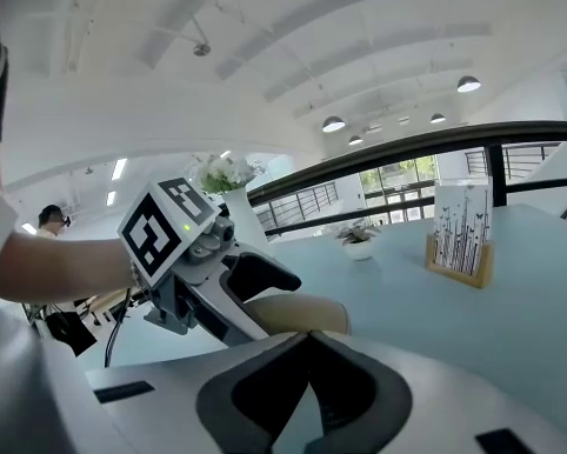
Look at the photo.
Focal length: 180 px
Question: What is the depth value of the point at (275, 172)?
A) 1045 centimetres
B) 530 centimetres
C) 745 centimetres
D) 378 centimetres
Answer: B)

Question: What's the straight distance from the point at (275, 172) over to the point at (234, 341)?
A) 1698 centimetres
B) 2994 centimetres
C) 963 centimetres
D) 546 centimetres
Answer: D)

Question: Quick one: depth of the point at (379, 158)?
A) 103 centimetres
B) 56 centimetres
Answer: B)

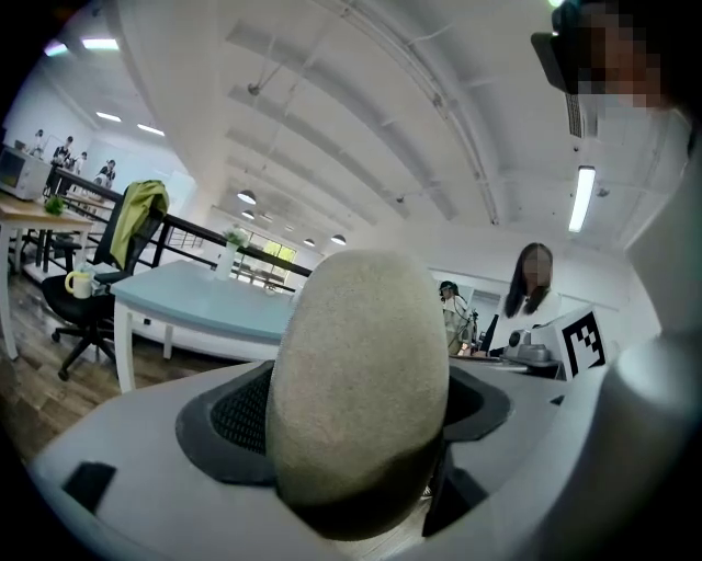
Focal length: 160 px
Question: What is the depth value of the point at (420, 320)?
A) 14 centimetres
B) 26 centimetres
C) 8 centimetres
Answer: C)

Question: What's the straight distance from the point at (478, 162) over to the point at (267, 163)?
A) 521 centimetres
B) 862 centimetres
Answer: A)

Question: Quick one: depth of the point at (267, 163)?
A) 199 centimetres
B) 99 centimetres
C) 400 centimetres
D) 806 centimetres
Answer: C)

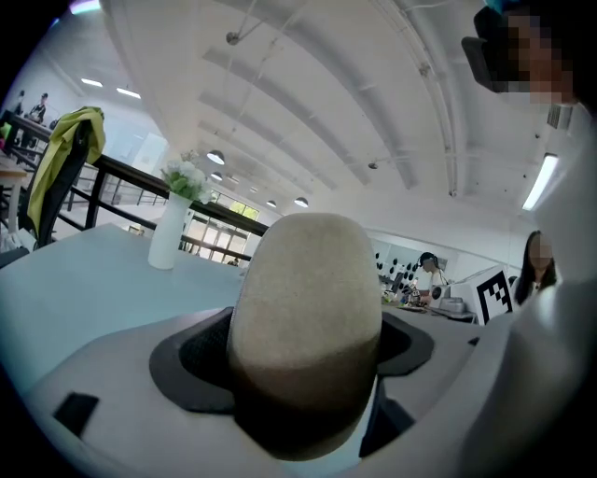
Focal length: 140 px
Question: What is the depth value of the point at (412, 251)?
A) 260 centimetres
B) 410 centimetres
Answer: B)

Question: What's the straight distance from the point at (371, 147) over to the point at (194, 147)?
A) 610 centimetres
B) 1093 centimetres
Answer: A)

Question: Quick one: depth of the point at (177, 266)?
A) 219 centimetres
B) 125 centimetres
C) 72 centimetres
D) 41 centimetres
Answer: D)

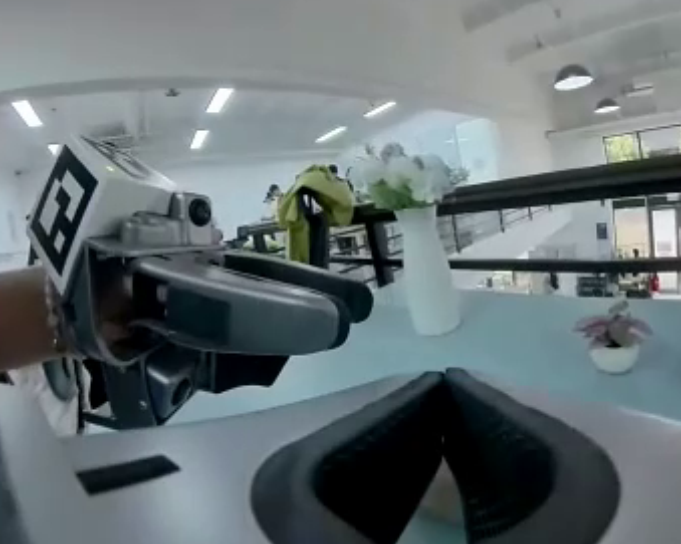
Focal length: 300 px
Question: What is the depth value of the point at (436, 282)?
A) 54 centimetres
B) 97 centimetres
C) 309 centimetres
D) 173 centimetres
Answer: A)

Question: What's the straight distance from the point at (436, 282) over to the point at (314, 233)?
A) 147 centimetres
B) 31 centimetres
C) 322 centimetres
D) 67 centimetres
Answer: D)

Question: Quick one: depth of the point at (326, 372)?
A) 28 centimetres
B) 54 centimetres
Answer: B)

